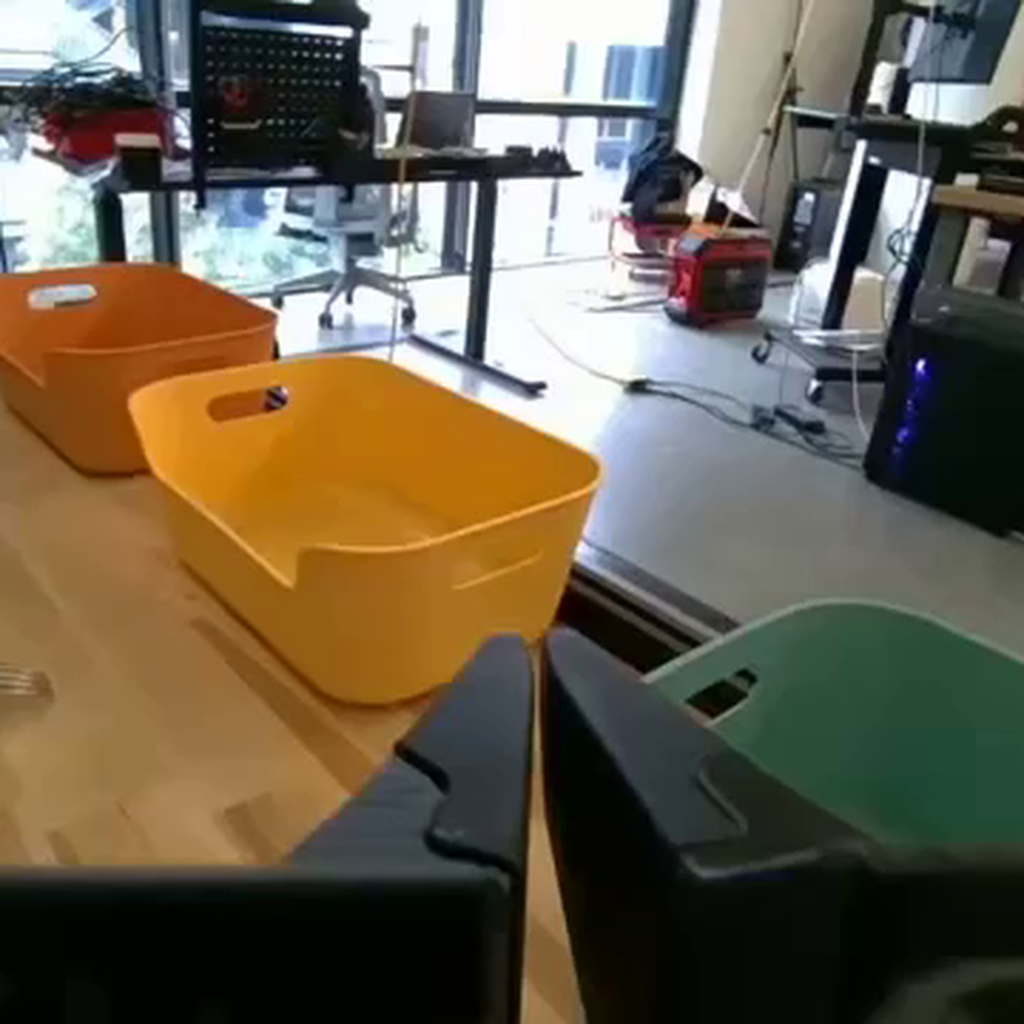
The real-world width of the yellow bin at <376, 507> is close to 21.1 cm.
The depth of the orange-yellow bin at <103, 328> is 67.9 cm.
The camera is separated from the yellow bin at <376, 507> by 50.0 cm.
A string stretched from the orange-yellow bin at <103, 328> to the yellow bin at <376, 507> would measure 31.1 cm.
